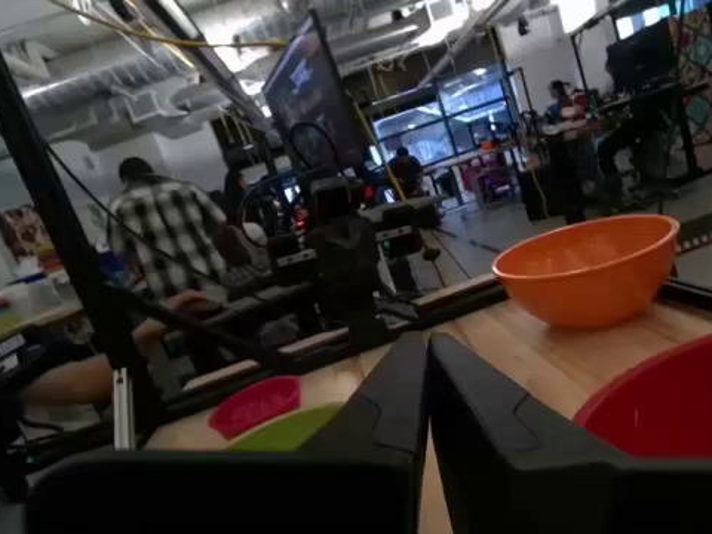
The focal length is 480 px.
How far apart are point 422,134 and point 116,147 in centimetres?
316.6

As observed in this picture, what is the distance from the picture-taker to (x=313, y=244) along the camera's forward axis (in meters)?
0.588

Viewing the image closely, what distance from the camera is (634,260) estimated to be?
1.587 ft

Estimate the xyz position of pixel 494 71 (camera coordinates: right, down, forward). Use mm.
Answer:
(1547, -2171, 5301)

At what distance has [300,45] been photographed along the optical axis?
4.013ft

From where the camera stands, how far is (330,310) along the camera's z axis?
77.9cm

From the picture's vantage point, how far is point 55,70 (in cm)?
435.6

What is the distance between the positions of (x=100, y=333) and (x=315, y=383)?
0.325 m

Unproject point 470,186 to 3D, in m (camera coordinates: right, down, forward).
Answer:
(1.256, -0.879, 5.213)

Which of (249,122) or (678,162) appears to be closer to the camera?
(678,162)

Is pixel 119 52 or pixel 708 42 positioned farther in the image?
pixel 119 52

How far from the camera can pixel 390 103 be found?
532.8 centimetres

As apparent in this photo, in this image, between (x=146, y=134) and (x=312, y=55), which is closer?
(x=312, y=55)

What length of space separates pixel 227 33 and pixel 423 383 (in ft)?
16.019

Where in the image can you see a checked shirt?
[172,239]

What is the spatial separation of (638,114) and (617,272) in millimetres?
3938

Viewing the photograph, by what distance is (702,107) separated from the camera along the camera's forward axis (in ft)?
12.977

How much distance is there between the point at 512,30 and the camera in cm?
520.3
